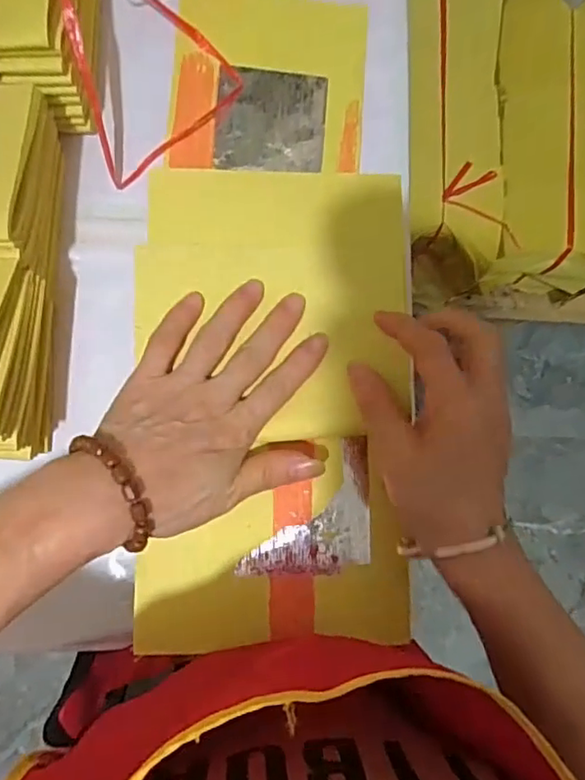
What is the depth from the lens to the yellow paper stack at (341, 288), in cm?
33.4
